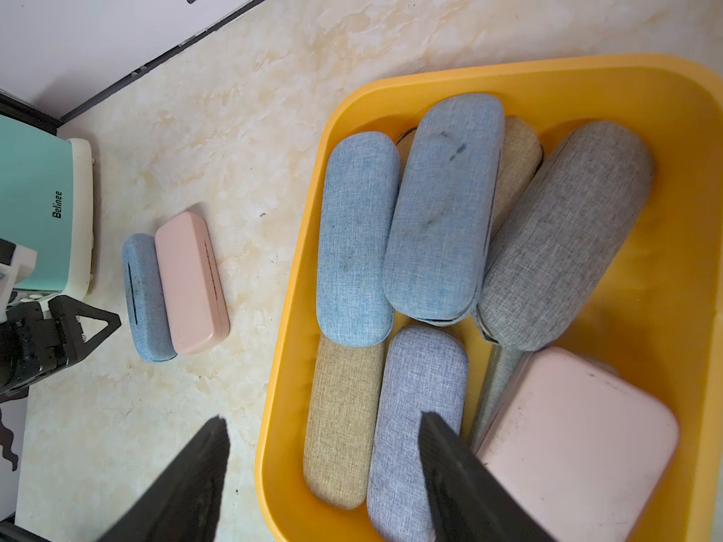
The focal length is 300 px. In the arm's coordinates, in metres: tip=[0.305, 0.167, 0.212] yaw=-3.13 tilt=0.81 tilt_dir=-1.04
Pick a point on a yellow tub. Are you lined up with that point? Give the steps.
Yellow tub: pixel (654, 324)
Where the gripper would land if lowered vertically: (420, 377)
Gap right in the image ≈ 0.141 m
Gap up in the image ≈ 0.037 m
Image right, in the arm's axes = (cos(yaw), sin(yaw)) = (cos(-3.13), sin(-3.13)) = (-1.000, -0.012)
Image up, in the arm's axes = (-sin(yaw), cos(yaw)) = (0.012, -1.000)
Move = gap right · image right + gap up · image up = 0.141 · (-1.000, -0.012) + 0.037 · (0.012, -1.000) = (-0.141, -0.039) m
Target = tip + move = (0.305, 0.167) + (-0.141, -0.039) = (0.164, 0.128) m
Length of the move = √((-0.141)² + (-0.039)²) = 0.146 m
Lined up (within 0.02 m)? 0.146 ≥ 0.02, so no
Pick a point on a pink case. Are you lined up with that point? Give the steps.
Pink case: pixel (185, 249)
Where the gripper would land if lowered vertically: (420, 377)
Gap right in the image ≈ -0.285 m
Gap up in the image ≈ 0.126 m
Image right, in the arm's axes = (cos(yaw), sin(yaw)) = (cos(-3.13), sin(-3.13)) = (-1.000, -0.012)
Image up, in the arm's axes = (-sin(yaw), cos(yaw)) = (0.012, -1.000)
Move = gap right · image right + gap up · image up = -0.285 · (-1.000, -0.012) + 0.126 · (0.012, -1.000) = (0.287, -0.123) m
Target = tip + move = (0.305, 0.167) + (0.287, -0.123) = (0.592, 0.044) m
Length of the move = √(0.287² + (-0.123)²) = 0.312 m
Lined up (within 0.02 m)? 0.312 ≥ 0.02, so no
